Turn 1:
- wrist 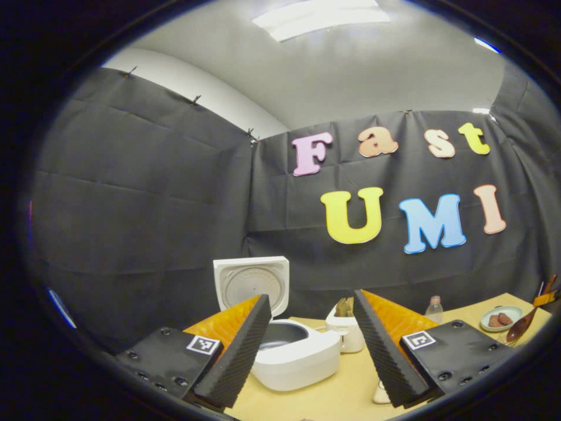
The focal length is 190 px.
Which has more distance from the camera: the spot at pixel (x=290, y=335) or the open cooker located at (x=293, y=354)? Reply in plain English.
Of the pair the open cooker located at (x=293, y=354) and the spot at pixel (x=290, y=335), the one farther out is the spot at pixel (x=290, y=335).
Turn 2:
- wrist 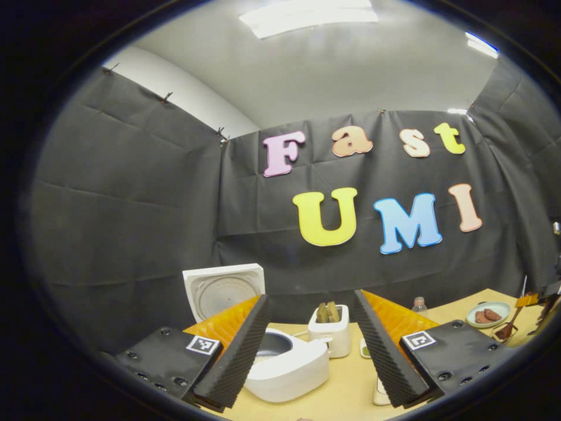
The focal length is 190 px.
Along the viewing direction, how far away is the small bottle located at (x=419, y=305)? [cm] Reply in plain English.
The small bottle located at (x=419, y=305) sits 36.4 cm from the camera.
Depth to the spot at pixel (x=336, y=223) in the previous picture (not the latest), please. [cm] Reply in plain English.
The distance between the camera and the spot at pixel (x=336, y=223) in the previous picture (not the latest) comes out to 98.5 cm.
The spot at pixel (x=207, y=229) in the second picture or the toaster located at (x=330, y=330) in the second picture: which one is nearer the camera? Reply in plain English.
Of the spot at pixel (x=207, y=229) in the second picture and the toaster located at (x=330, y=330) in the second picture, the lower depth value goes to the toaster located at (x=330, y=330) in the second picture.
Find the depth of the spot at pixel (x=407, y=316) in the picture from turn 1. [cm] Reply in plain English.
The picture puts the spot at pixel (x=407, y=316) in the picture from turn 1 at a depth of 7.8 cm.
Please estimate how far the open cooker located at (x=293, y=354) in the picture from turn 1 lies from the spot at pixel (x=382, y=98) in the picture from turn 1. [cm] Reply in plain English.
The distance from the open cooker located at (x=293, y=354) in the picture from turn 1 to the spot at pixel (x=382, y=98) in the picture from turn 1 is 304.1 cm.
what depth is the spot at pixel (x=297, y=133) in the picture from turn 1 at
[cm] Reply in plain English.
Looking through the camera, the spot at pixel (x=297, y=133) in the picture from turn 1 is about 133.0 cm away.
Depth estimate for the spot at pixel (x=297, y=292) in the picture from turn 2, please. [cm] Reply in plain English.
The distance between the camera and the spot at pixel (x=297, y=292) in the picture from turn 2 comes out to 93.2 cm.
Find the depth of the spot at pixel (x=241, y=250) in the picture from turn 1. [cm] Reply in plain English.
The spot at pixel (x=241, y=250) in the picture from turn 1 appears at a camera distance of 121.8 cm.
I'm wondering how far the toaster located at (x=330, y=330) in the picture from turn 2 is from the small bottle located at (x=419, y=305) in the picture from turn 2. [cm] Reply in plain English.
The small bottle located at (x=419, y=305) in the picture from turn 2 and the toaster located at (x=330, y=330) in the picture from turn 2 are 29.7 cm apart.
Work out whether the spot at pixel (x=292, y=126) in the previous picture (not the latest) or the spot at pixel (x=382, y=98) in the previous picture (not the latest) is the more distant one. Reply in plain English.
Between the spot at pixel (x=292, y=126) in the previous picture (not the latest) and the spot at pixel (x=382, y=98) in the previous picture (not the latest), the more distant from the lens is the spot at pixel (x=292, y=126) in the previous picture (not the latest).
